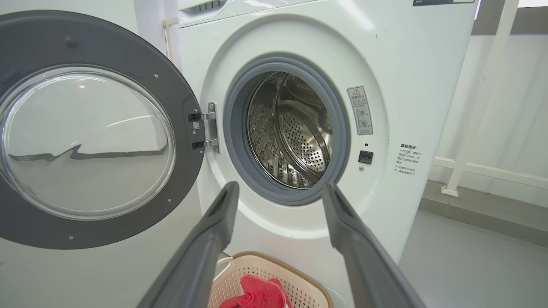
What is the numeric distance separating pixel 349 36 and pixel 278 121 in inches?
18.78

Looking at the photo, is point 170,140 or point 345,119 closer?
point 345,119

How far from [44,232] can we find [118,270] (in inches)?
14.82

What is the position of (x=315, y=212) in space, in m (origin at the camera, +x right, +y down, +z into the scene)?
(0.097, 0.132, 0.451)

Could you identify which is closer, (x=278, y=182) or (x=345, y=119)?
(x=345, y=119)

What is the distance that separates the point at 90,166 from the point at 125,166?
5.6 cm

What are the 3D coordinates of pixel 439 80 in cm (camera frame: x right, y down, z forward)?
(21.4, -9.1, 25.8)

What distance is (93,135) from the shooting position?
36.6 cm

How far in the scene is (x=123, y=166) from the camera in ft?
1.367

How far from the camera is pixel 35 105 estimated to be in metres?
0.308

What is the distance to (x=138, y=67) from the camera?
399 millimetres

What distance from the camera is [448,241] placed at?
78.3 cm

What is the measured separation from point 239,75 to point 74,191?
38.5cm

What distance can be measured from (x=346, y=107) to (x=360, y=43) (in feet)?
0.319

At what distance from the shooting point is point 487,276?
62.4 cm

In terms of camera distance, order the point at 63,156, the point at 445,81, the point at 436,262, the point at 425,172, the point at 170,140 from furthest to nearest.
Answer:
the point at 436,262, the point at 170,140, the point at 63,156, the point at 425,172, the point at 445,81

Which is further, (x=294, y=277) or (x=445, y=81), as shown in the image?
(x=294, y=277)

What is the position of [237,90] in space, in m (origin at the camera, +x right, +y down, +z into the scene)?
(-0.076, -0.139, 0.475)

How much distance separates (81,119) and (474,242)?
1.261m

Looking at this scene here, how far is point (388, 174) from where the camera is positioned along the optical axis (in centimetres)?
32.6

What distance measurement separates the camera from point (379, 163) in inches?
13.51

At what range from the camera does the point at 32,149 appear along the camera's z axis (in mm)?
317

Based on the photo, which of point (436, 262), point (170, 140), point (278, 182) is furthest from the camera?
point (436, 262)
